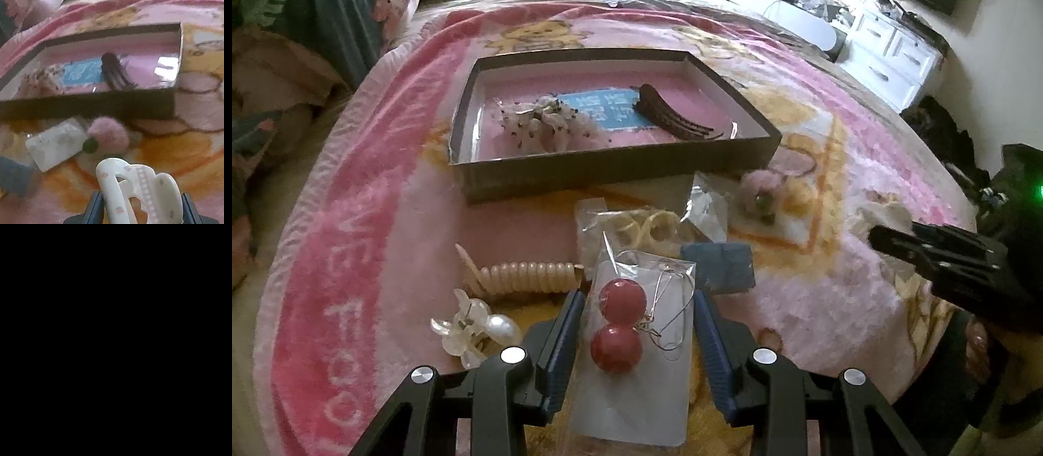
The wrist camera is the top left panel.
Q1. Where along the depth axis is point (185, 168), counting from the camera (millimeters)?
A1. 186

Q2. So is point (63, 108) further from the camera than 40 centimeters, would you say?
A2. no

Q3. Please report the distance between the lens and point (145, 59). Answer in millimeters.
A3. 362

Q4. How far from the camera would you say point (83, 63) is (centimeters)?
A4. 40

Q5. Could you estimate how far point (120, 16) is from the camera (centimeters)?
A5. 62

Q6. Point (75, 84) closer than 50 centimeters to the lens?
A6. yes

